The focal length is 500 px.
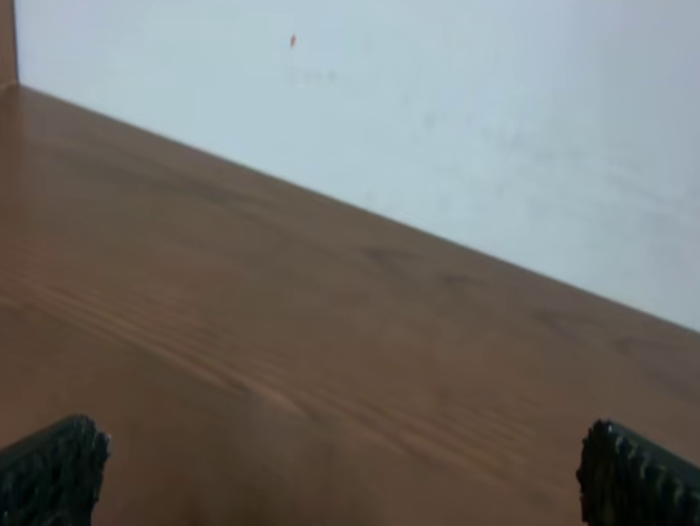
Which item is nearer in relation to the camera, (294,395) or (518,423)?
(294,395)

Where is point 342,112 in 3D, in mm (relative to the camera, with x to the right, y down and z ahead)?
(-9, -177, 595)

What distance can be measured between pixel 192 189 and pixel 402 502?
399mm

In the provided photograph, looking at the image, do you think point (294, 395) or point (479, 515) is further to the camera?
point (294, 395)

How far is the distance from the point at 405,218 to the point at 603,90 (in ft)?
0.848

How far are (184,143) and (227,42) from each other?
0.142 meters

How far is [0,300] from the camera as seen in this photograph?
0.353 m

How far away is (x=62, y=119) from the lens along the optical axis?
612 millimetres

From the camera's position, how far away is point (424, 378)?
0.417 meters

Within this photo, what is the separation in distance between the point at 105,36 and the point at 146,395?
1.600ft

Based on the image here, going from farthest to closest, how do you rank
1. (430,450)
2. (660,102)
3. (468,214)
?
1. (468,214)
2. (660,102)
3. (430,450)

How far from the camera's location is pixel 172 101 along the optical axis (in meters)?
0.629

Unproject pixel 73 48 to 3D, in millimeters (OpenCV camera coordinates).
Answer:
(-346, -267, 622)

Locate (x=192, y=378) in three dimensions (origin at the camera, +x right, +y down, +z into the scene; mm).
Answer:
(-110, 80, 347)

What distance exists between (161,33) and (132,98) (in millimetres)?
93

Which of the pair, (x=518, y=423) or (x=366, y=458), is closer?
(x=366, y=458)

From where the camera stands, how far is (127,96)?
637 millimetres

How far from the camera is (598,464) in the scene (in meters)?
0.090

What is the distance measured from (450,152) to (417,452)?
1.188 ft

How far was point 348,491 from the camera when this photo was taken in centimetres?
31.1

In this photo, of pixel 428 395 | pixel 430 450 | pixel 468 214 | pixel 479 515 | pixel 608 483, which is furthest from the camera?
pixel 468 214

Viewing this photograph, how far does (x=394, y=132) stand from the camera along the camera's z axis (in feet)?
1.945

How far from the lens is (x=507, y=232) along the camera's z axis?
2.040ft
